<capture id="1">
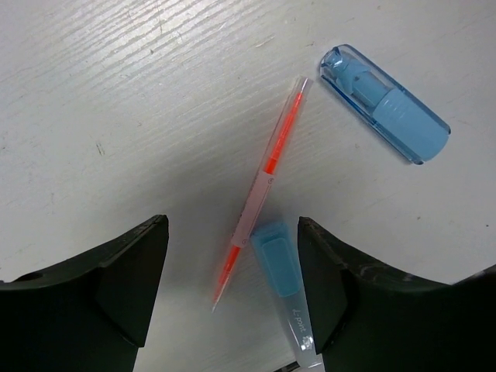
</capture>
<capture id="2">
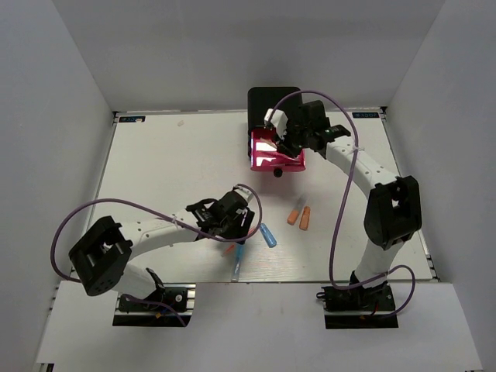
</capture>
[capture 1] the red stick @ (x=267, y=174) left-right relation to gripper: Right.
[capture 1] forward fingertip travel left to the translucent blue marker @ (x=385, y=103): 5 cm.
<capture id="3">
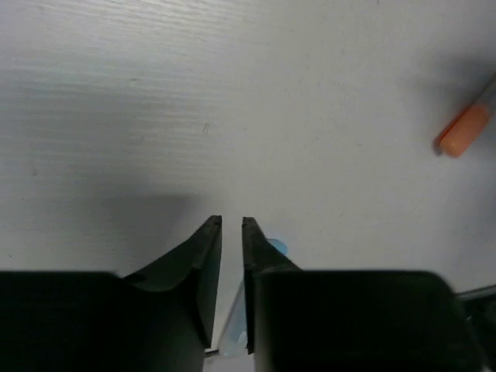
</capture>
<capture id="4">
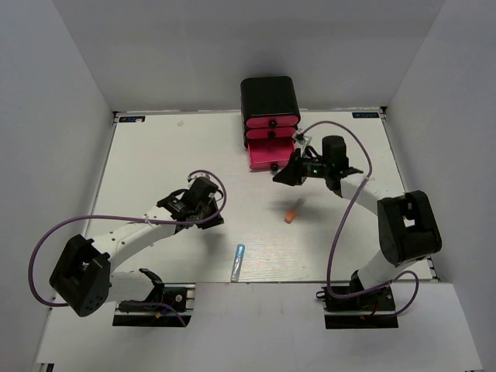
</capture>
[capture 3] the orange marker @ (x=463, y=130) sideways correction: 20 cm right.
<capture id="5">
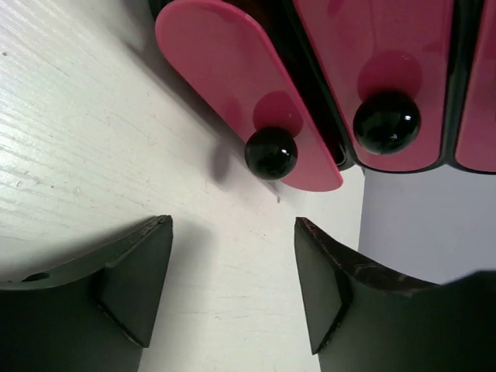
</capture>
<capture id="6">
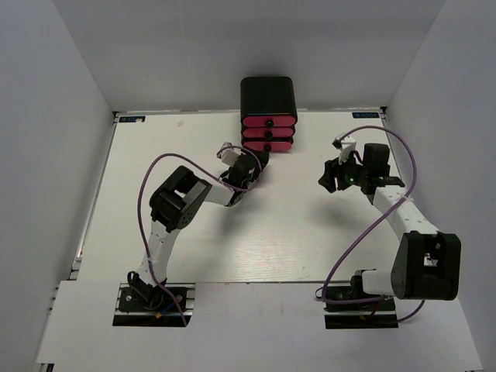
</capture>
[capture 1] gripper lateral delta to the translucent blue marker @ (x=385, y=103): 8 cm right.
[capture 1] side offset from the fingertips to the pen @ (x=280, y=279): 3 cm right.
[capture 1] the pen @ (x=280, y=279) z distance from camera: 18 cm.
